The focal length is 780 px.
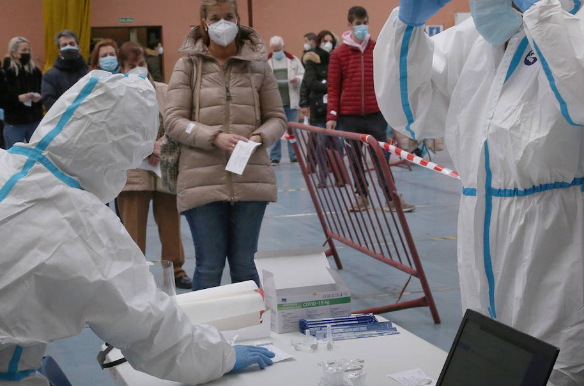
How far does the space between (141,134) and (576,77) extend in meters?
1.00

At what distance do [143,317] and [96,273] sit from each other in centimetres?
14

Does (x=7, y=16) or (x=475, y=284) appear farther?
(x=7, y=16)

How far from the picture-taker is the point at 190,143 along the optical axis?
138 inches

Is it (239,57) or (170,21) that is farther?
(170,21)

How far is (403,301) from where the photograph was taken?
449 centimetres

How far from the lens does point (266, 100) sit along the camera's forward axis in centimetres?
369

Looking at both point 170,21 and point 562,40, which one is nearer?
point 562,40

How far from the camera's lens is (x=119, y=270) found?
1.62 metres

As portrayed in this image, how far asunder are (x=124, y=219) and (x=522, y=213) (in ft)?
11.1

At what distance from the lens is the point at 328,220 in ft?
19.6

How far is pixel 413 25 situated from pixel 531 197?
617 mm

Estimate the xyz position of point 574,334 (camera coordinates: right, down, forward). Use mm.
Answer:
(720, 361, 1971)

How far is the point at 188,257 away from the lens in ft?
19.6

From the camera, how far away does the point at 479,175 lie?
2.06m

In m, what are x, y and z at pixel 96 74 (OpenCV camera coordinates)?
(-0.43, -0.26, 1.72)

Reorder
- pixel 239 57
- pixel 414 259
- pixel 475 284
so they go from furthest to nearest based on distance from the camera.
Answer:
pixel 414 259 > pixel 239 57 > pixel 475 284

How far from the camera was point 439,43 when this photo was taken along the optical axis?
7.78 ft

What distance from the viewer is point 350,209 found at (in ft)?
19.0

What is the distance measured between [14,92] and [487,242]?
19.4 ft

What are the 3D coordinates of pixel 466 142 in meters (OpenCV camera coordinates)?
(0.48, -0.14, 2.13)

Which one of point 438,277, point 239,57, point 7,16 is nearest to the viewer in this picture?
point 239,57

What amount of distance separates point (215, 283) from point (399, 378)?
1839 millimetres
